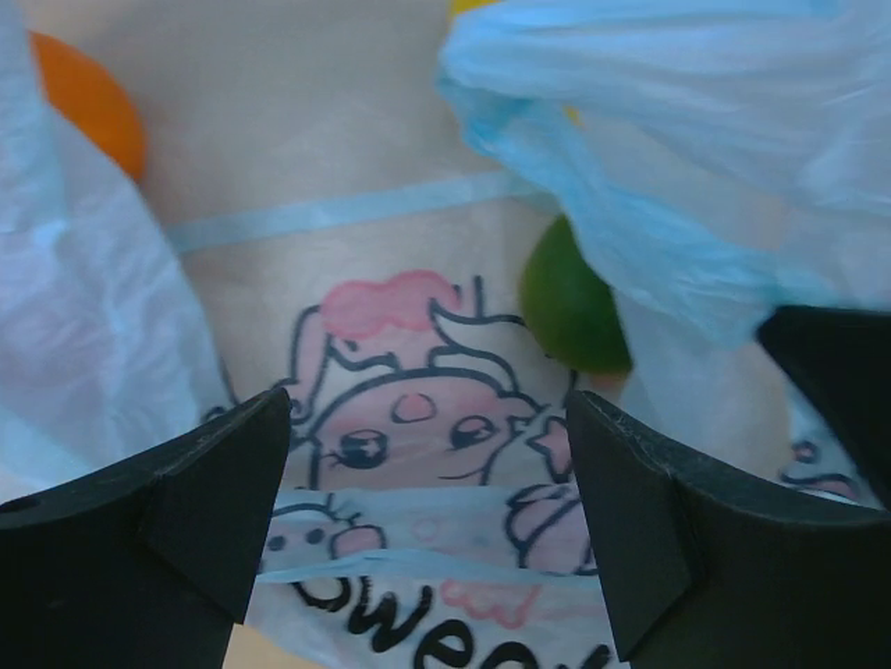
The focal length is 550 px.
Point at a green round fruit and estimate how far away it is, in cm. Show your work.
Pixel: (574, 305)
Endpoints: (533, 251), (610, 376)
Size in the image = sqrt((610 - 533)^2 + (376 - 251)^2) = 147 px
True size ≈ 6.1 cm
Distance = focal length * true size / size in the image = 550 * 6.1 / 147 = 22.8 cm
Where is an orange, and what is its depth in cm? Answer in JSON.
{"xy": [92, 102], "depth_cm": 22.1}
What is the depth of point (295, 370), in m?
0.257
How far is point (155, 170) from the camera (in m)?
0.254
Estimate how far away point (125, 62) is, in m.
0.252
